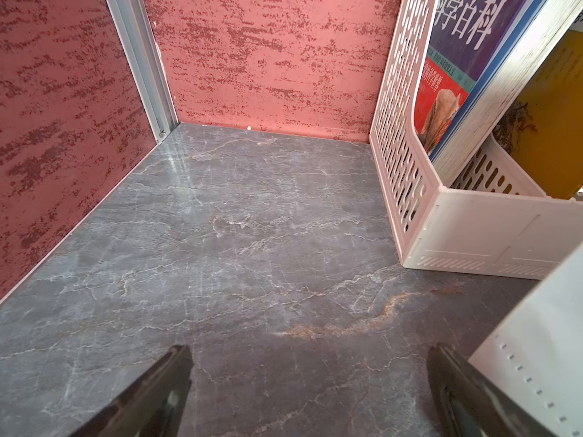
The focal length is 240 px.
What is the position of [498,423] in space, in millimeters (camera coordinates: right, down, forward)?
(52, 48, 58)

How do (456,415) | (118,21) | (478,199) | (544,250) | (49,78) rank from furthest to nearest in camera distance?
(118,21)
(49,78)
(544,250)
(478,199)
(456,415)

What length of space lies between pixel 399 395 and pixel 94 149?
0.42m

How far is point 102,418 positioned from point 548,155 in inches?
12.35

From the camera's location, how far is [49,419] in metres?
0.16

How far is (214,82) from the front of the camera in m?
0.41

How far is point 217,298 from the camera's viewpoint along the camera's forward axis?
209 mm

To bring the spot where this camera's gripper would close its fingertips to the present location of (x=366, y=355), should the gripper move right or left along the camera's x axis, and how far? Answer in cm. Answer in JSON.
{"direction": "right", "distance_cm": 4.8}

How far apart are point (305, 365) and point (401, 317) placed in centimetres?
8.7

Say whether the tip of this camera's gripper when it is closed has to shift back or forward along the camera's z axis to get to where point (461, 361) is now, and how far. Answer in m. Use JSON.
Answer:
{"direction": "back", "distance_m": 0.019}

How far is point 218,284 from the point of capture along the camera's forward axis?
218 mm

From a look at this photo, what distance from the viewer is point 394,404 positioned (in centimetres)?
15.8

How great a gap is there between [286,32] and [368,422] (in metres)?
0.42

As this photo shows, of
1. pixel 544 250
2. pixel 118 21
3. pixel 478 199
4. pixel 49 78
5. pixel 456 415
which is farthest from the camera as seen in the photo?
pixel 118 21

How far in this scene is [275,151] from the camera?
0.37 meters

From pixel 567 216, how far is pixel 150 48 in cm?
52.1

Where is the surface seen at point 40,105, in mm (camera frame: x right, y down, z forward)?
(-258, -110, 273)

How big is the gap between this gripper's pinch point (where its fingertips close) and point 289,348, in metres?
0.10

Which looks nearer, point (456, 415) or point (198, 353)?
point (456, 415)

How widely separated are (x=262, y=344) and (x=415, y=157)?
19.9 centimetres

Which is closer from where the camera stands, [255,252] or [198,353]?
[198,353]

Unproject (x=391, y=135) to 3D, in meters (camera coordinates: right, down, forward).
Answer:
(0.125, -0.097, 0.296)

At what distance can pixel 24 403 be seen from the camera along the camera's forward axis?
0.16 meters

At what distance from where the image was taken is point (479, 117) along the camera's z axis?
0.673 ft

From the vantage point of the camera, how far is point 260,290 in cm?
21.4

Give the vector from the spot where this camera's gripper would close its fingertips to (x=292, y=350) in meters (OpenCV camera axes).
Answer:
(-0.006, 0.041, 0.086)

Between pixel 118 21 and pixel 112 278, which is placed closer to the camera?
pixel 112 278
